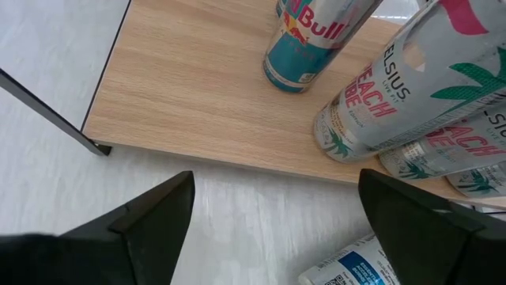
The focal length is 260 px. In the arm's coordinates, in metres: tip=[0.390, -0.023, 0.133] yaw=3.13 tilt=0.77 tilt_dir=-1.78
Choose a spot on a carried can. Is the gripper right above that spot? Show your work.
Carried can: at (464, 146)
Spot straight below the gripper: (234, 218)
Gap right in the picture ≈ 0.129 m
Gap up in the picture ≈ 0.033 m
Picture right, in the arm's axes = (cos(yaw), sin(yaw)) = (cos(3.13), sin(3.13)) = (-1.000, 0.012)
Picture up, in the arm's axes = (-sin(yaw), cos(yaw)) = (-0.012, -1.000)
Move = gap right * picture right + gap up * picture up = 0.129 * (-1.000, 0.012) + 0.033 * (-0.012, -1.000) = (-0.129, -0.031) m
Goal = tip + move = (0.390, -0.023) + (-0.129, -0.031) = (0.261, -0.054) m
Distance to move = sqrt((-0.129)^2 + (-0.031)^2) = 0.133 m
Lined up (within 0.02 m)? 0.133 >= 0.02, so no
